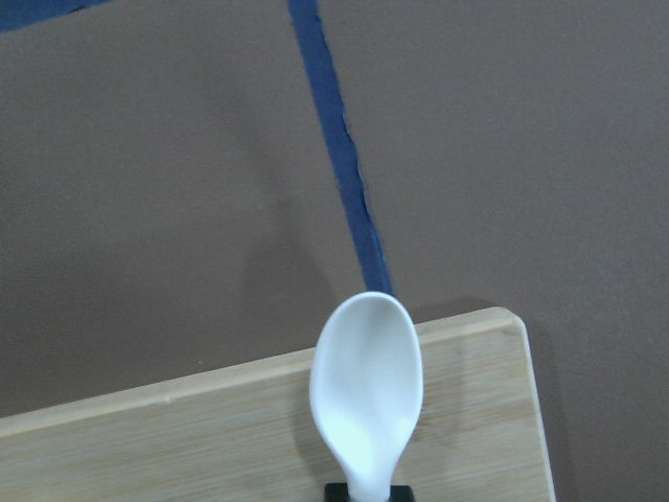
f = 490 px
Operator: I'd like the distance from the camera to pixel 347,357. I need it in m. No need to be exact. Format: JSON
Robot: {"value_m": 0.15}
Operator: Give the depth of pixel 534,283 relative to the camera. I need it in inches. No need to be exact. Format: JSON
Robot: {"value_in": 7}
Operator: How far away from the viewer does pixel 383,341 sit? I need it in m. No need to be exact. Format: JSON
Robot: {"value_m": 0.16}
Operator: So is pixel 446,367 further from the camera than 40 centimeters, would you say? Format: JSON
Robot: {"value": false}
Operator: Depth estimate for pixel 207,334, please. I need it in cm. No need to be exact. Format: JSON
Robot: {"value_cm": 18}
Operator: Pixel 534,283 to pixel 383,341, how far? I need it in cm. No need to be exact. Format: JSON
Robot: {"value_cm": 6}
